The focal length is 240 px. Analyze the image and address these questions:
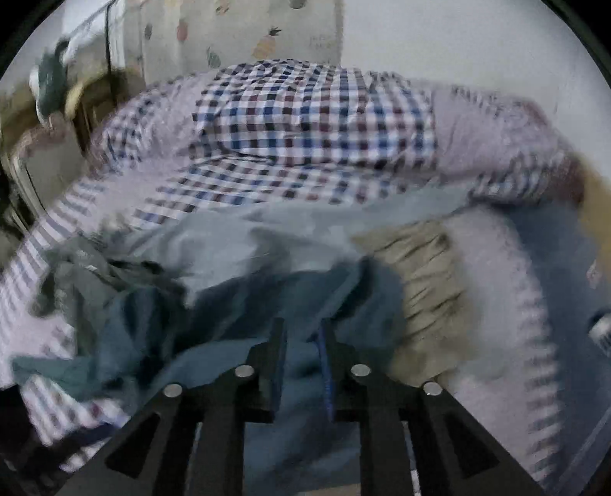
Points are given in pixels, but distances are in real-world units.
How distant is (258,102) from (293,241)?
421mm

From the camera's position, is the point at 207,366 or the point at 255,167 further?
the point at 255,167

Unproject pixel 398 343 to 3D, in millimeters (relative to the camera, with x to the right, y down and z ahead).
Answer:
(112, 112, 250)

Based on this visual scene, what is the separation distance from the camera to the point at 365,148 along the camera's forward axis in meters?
0.525

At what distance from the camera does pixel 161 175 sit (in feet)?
1.725

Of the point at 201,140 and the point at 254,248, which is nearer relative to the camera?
the point at 254,248

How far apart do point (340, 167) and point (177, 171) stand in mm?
422

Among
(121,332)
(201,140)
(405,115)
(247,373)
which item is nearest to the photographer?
(247,373)

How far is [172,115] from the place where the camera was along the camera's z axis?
523 mm

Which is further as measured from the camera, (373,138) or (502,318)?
(373,138)

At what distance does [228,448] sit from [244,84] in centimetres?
72.2

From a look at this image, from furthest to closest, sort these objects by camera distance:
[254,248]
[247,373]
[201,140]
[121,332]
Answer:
[201,140], [254,248], [121,332], [247,373]

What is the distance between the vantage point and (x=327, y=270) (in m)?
0.309

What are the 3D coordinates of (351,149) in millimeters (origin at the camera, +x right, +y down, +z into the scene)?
(112, -241, 539)

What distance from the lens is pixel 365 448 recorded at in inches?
1.68

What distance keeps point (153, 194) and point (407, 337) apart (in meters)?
0.580

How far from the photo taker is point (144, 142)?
1.839ft

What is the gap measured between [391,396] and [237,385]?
4.8 cm

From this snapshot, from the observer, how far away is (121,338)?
0.191 metres

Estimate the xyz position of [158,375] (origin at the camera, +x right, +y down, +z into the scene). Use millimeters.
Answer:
(-168, 142, 202)

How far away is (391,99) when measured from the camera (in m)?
0.492

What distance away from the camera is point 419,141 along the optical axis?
0.483 metres

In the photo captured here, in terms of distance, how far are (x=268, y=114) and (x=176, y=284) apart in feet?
1.504
